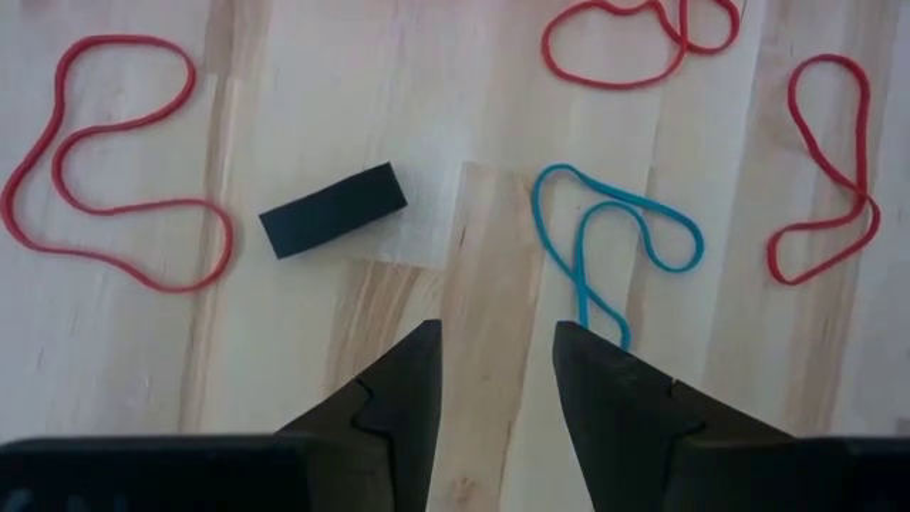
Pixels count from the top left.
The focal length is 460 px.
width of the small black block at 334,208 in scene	0.02 m
